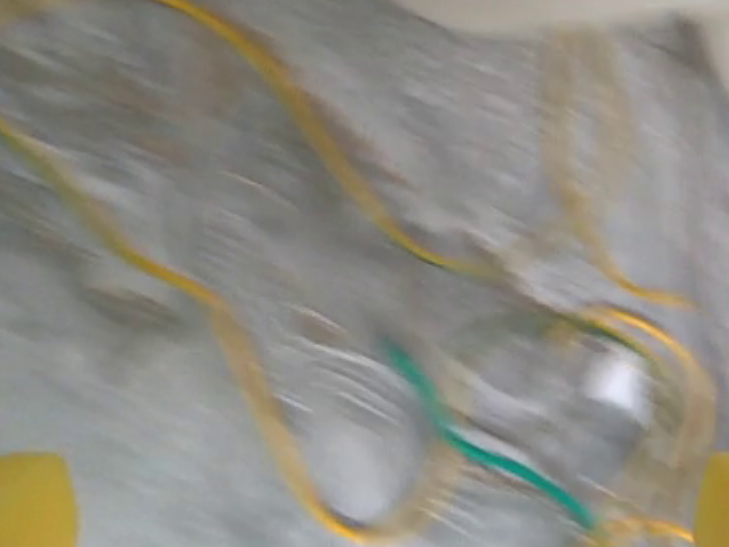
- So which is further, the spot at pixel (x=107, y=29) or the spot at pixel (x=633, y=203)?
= spot at pixel (x=633, y=203)
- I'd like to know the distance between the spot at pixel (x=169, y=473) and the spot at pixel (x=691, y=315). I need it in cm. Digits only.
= 15.3
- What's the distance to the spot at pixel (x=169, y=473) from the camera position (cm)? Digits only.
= 14.5
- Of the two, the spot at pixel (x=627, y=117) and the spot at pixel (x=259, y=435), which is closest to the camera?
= spot at pixel (x=259, y=435)
